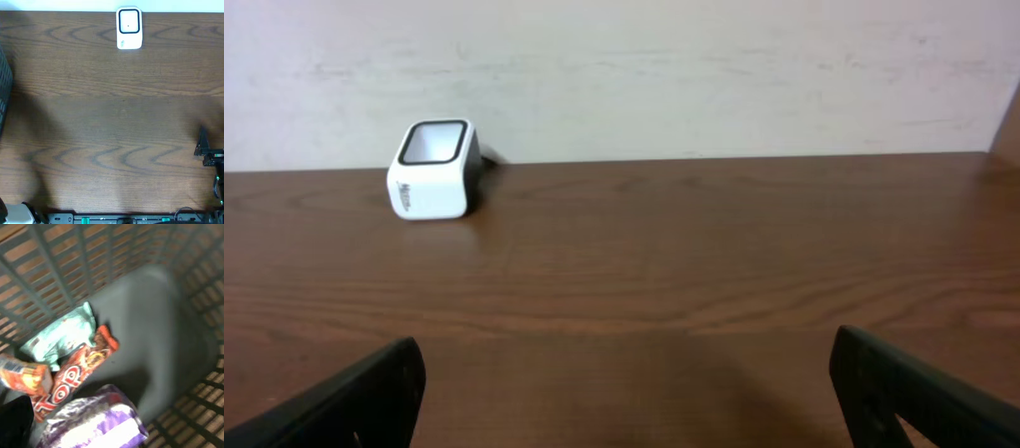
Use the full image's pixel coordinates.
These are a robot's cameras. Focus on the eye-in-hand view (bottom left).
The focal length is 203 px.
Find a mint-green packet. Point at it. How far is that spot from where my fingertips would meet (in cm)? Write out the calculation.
Where the fingertips would meet: at (126, 407), depth ≈ 9.5 cm
Mint-green packet: at (61, 336), depth ≈ 30.7 cm
Ahead = object depth - fingertip depth = 30.7 - 9.5 = 21.2 cm
Right of the fingertips ≈ -10.1 cm
Down from the fingertips ≈ -3.4 cm
Distance = √(ahead² + right² + down²) = √(21.2² + (-10.1)² + (-3.4)²) = 23.7 cm
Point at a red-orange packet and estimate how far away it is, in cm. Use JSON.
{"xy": [75, 374], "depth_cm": 33.4}
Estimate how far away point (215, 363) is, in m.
0.37
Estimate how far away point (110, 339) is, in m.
0.35
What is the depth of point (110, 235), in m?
0.22
